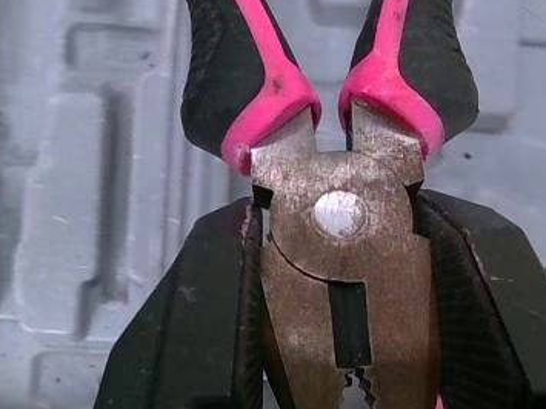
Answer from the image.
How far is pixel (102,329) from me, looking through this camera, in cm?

15.7

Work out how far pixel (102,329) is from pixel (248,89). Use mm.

91

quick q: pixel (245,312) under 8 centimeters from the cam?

yes

